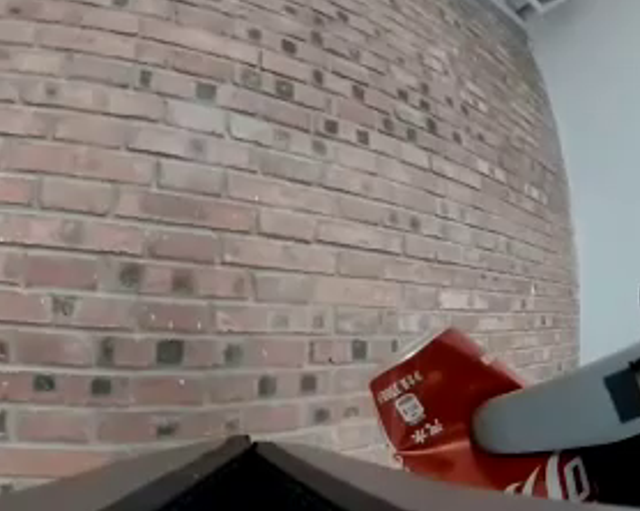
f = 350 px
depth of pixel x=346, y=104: 0.779 m
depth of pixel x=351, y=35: 0.837 m
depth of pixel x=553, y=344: 1.246 m
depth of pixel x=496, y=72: 1.300 m
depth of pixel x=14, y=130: 0.395 m
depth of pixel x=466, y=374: 0.164 m
